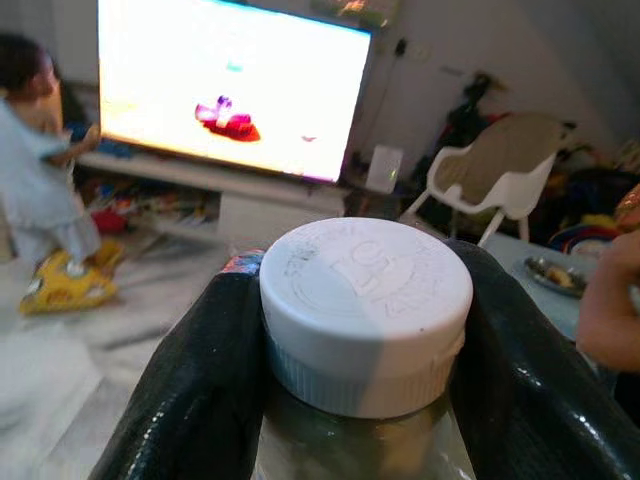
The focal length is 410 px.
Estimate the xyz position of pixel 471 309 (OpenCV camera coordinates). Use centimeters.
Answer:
(2.5, 1.2, 6.8)

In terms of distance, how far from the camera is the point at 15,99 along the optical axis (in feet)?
3.617

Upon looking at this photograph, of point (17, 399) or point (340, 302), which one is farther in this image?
point (17, 399)

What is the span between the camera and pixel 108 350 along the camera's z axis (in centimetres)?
112.7

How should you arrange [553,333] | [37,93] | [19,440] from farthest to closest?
1. [37,93]
2. [19,440]
3. [553,333]

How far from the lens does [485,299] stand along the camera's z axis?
6.6 centimetres

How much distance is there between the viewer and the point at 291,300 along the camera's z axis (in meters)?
0.063

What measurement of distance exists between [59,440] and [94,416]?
77 millimetres

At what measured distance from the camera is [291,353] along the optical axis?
6.3cm

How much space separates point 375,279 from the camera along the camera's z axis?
6.8cm

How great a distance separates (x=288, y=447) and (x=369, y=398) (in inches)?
0.82

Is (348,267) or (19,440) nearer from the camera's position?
(348,267)

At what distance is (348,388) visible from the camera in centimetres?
6.2

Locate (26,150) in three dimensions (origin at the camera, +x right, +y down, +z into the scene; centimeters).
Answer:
(-82.3, -24.4, 112.1)

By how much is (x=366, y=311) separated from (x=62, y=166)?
4.550 feet

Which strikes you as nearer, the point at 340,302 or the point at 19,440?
the point at 340,302

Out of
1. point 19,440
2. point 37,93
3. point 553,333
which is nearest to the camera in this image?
point 553,333

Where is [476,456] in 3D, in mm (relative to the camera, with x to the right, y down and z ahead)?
(26, 36, 66)

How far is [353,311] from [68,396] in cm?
117.4

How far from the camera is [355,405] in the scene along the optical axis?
63 millimetres

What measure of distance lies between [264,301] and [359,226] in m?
0.027

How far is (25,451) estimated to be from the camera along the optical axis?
0.871m

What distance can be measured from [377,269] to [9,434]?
116.0 cm
